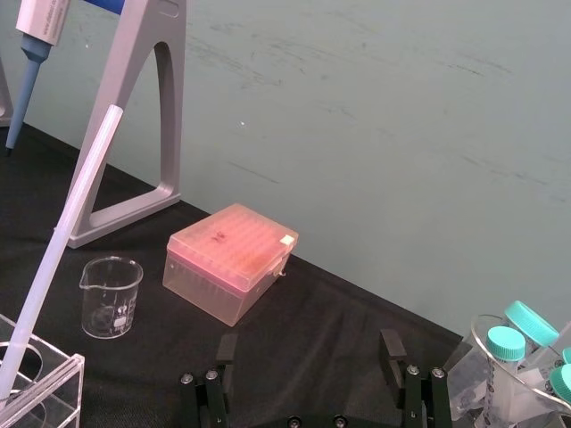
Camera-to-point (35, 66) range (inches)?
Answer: 11.8 in
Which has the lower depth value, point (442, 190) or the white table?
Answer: not in frame
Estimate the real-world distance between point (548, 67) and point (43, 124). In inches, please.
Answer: 41.4 in
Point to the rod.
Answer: (62, 242)
